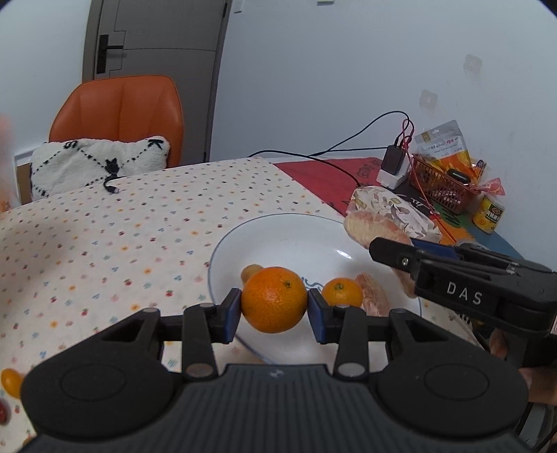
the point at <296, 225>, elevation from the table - 33 mm.
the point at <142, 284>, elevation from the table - 0 mm.
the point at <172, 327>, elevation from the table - 105 mm.
